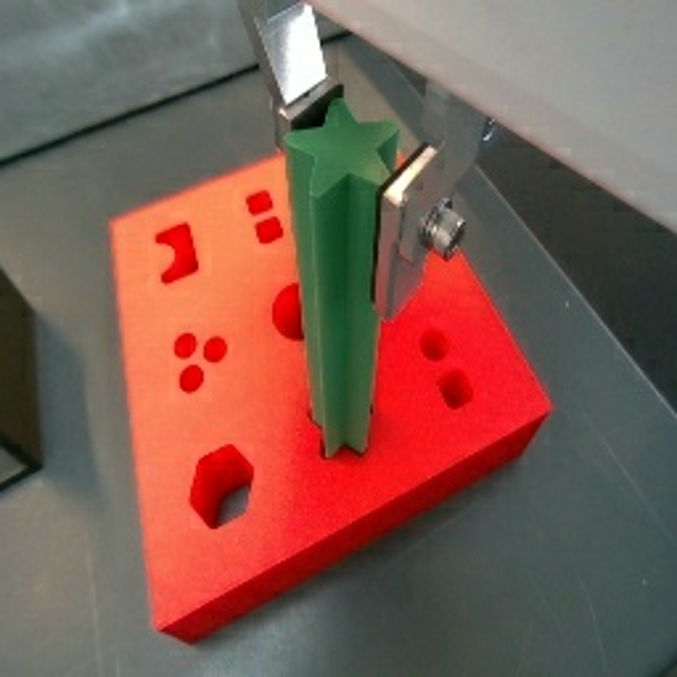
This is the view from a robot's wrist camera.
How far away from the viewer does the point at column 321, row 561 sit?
Approx. 9.4 inches.
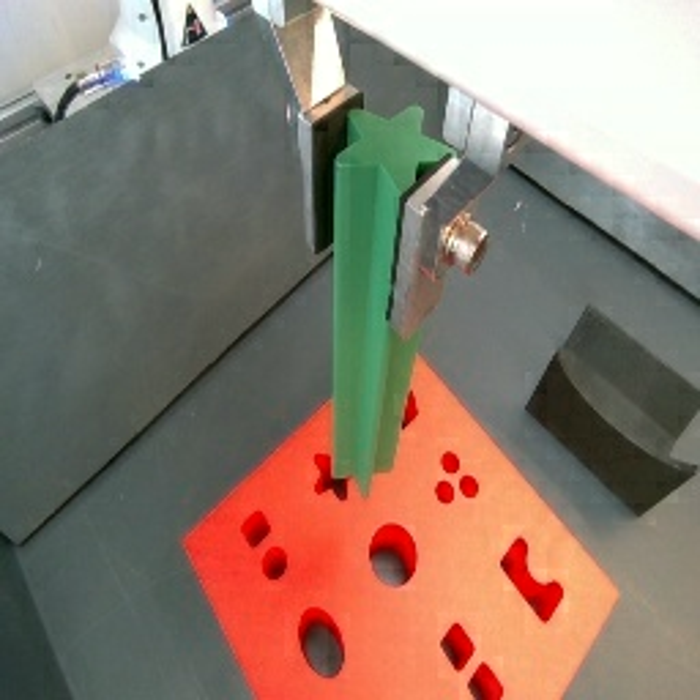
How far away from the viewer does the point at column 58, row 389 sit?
Approx. 14.6 inches.
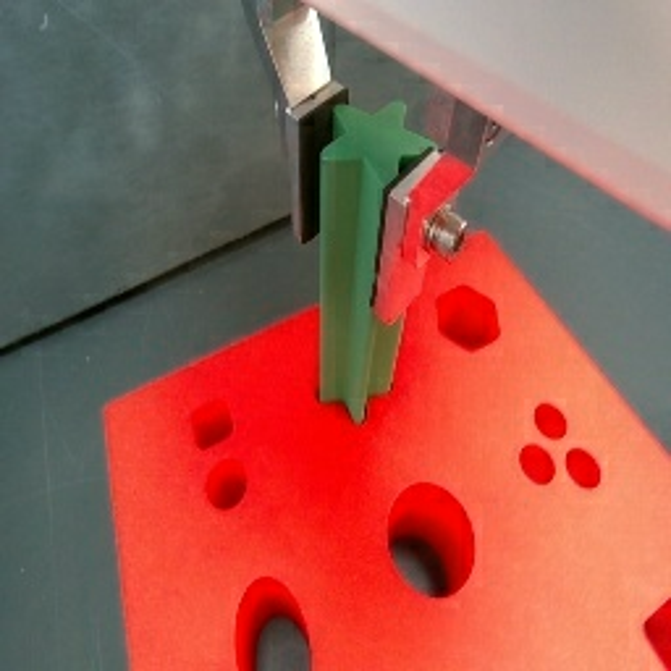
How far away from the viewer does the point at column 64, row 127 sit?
Approx. 11.3 inches.
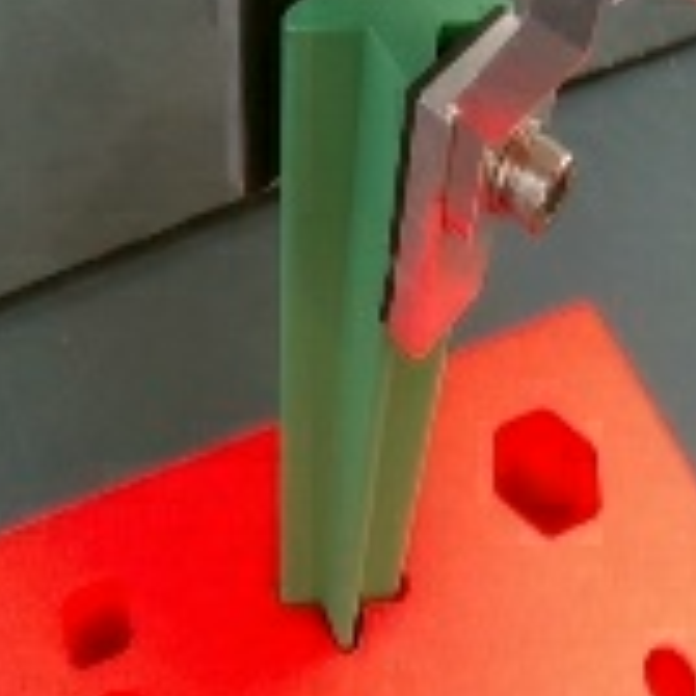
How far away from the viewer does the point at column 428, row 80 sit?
Approx. 4.6 inches.
